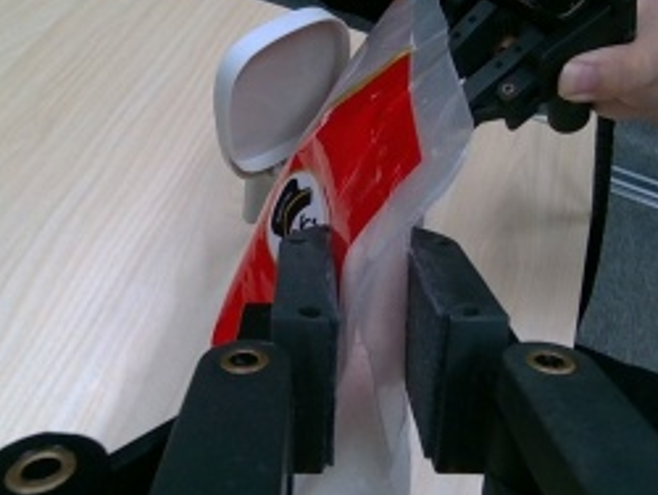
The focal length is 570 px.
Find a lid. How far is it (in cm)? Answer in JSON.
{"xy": [282, 67], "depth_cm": 26.7}
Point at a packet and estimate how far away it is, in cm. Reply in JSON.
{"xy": [369, 169], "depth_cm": 11.4}
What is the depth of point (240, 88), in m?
0.251
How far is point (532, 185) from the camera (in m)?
0.456
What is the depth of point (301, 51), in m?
0.266
